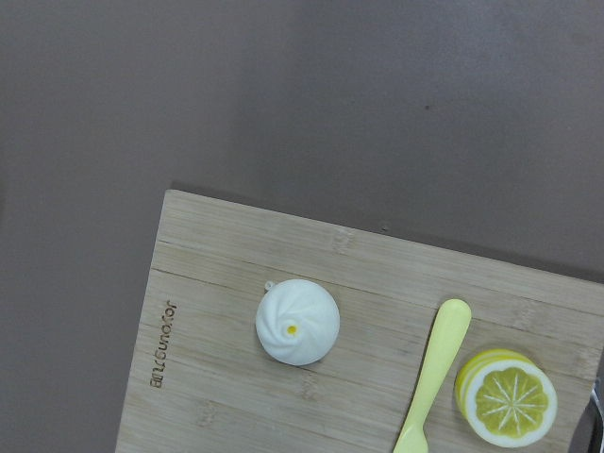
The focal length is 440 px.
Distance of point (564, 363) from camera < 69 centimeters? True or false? True.
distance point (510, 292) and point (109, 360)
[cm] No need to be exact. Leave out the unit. 32
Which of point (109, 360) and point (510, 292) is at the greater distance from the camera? point (109, 360)
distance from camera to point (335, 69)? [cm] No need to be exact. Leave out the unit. 33
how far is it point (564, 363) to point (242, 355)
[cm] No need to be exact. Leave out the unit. 23
